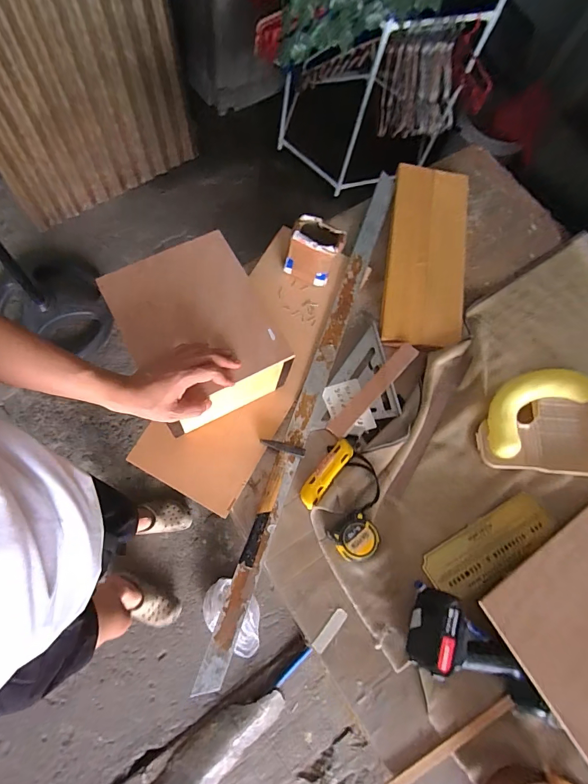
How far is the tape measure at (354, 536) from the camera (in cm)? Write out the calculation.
Opposite edges: (340, 519), (369, 558)
True span across the view ≈ 7.7 cm
Span in the image = √((369 − 340)² + (558 − 519)²) = 49 px
Focal length ≈ 380 px
Distance from the camera = focal length × true span ÷ span in the image = 380 × 7.7 ÷ 49 = 59.7 cm
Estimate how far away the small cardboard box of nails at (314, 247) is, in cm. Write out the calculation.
Opposite edges: (321, 219), (296, 279)
True span across the view ≈ 11.9 cm
Span in the image = √((321 − 296)² + (279 − 219)²) = 65 px
Distance from the camera = focal length × true span ÷ span in the image = 380 × 11.9 ÷ 65 = 69.6 cm
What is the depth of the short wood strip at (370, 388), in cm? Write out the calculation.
Opposite edges: (414, 347), (331, 435)
True span across the view ≈ 21.4 cm
Span in the image = √((414 − 331)² + (435 − 347)²) = 121 px
Distance from the camera = focal length × true span ÷ span in the image = 380 × 21.4 ÷ 121 = 67.2 cm
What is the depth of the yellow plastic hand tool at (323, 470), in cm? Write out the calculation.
Opposite edges: (350, 442), (303, 504)
True span across the view ≈ 13.0 cm
Span in the image = √((350 − 303)² + (504 − 442)²) = 78 px
Distance from the camera = focal length × true span ÷ span in the image = 380 × 13.0 ÷ 78 = 63.3 cm
